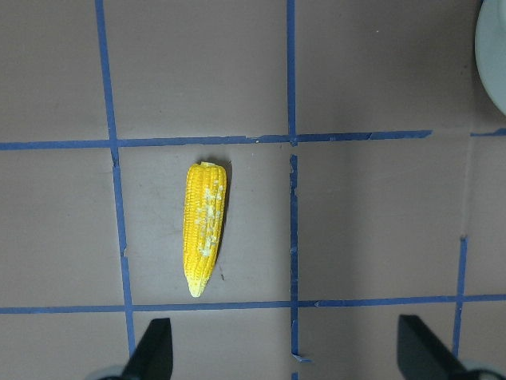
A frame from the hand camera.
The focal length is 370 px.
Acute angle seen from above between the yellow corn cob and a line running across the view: 84°
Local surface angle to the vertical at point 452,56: 90°
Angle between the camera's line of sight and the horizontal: 80°
